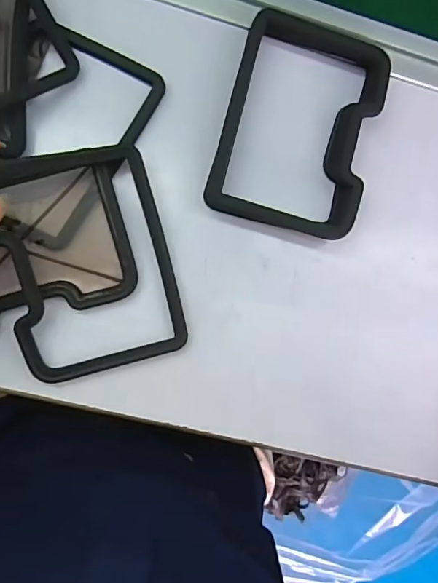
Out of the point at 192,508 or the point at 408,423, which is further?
the point at 408,423

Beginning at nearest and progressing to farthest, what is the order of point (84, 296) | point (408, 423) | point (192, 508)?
point (192, 508) → point (84, 296) → point (408, 423)

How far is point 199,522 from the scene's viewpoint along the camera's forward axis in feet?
0.890

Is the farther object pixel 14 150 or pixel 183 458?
pixel 183 458

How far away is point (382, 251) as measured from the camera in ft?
1.142

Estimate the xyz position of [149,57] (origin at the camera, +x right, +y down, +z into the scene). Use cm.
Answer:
(-5.1, -17.1, 32.6)

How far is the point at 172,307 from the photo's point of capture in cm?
32.3

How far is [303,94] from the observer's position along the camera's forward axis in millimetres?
340

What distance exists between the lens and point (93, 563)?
209 millimetres

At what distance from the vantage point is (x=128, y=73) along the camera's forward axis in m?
0.324

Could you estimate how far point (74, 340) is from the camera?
1.058ft

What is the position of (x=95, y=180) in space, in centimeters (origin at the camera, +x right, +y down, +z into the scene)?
(-8.5, -7.7, 31.4)

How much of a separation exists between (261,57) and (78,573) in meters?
0.335

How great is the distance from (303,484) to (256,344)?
0.651 meters

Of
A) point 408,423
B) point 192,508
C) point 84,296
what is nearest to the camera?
point 192,508

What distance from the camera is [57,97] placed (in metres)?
0.323

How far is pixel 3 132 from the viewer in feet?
0.997

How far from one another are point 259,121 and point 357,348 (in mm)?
188

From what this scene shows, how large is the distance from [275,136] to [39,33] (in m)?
0.180

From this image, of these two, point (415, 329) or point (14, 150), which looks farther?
point (415, 329)

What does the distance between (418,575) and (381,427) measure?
102.9 centimetres

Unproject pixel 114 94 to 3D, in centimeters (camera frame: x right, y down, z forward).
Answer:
(-7.5, -14.2, 32.3)

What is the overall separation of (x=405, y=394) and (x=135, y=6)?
35.5 centimetres
